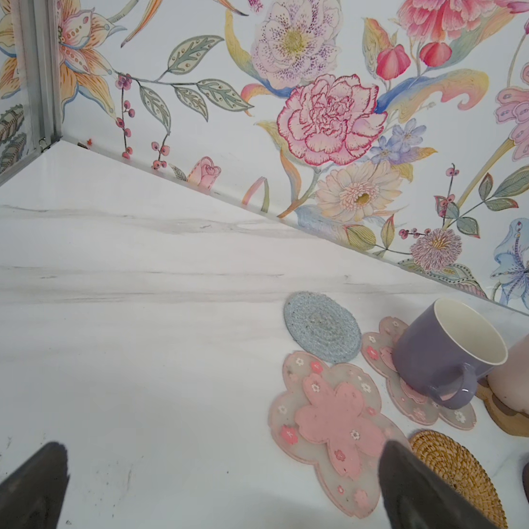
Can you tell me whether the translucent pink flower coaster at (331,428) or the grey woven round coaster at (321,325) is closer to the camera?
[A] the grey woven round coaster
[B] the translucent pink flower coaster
B

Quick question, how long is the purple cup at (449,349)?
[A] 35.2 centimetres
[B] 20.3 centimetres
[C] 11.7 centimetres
C

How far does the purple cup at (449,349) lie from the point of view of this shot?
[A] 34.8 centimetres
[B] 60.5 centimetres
A

